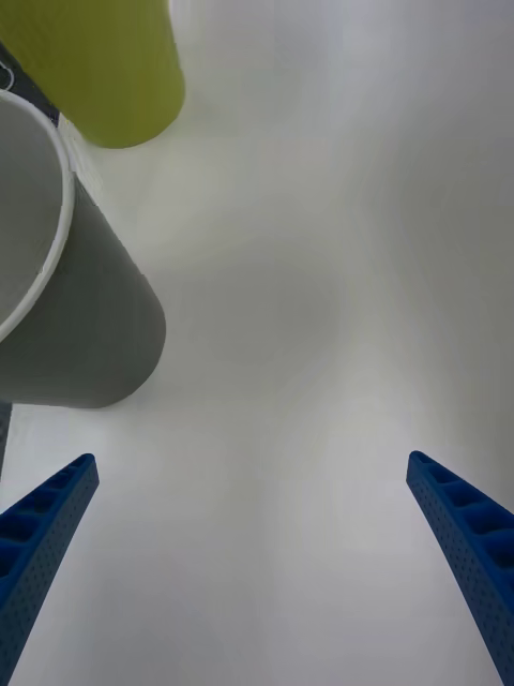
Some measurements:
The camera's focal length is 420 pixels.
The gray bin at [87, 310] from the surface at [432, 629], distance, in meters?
0.377 m
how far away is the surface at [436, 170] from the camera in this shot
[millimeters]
470 mm
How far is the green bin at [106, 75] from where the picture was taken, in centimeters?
43.1 cm
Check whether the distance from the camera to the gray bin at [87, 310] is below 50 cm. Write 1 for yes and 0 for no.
1
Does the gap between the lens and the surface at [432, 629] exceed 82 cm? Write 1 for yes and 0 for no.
0
